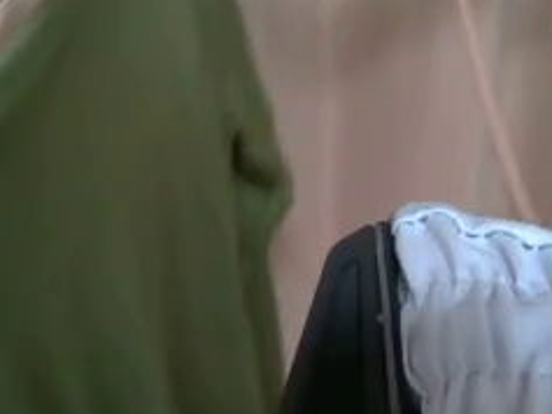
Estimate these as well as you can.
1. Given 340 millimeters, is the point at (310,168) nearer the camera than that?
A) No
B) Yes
A
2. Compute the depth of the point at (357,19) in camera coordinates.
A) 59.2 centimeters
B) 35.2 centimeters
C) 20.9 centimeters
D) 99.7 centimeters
A
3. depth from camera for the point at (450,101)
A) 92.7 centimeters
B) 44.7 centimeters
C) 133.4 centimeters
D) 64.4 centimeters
D
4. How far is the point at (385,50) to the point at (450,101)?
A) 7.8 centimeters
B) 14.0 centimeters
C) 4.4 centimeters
A
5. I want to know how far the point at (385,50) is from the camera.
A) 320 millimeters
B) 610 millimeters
B
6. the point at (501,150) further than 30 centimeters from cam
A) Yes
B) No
A
